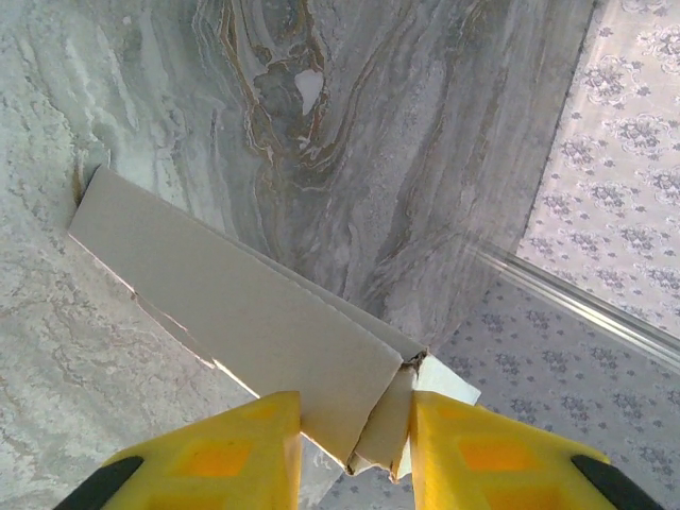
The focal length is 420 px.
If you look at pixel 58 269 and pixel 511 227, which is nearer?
pixel 58 269

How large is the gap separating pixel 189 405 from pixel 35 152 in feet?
0.582

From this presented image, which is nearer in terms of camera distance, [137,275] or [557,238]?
[137,275]

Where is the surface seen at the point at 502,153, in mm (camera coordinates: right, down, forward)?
(176, -115, 466)

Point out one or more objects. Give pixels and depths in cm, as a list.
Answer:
- box (244, 308): 10.6 cm

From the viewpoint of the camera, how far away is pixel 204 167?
18.1 centimetres

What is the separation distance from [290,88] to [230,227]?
7.4 centimetres

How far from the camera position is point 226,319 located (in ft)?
0.353

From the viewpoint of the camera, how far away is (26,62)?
118mm

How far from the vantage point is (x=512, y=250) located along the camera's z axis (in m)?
0.772

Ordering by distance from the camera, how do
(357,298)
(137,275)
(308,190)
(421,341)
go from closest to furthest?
(137,275) < (308,190) < (357,298) < (421,341)

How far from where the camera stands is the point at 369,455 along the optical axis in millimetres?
85

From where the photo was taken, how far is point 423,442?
6.9 centimetres

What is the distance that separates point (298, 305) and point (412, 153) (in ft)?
0.790

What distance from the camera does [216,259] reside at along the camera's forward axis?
114 millimetres

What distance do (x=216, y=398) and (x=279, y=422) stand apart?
0.225 meters

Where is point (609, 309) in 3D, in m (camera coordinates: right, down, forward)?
(0.502, 0.103, 0.785)

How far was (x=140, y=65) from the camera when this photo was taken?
141 millimetres
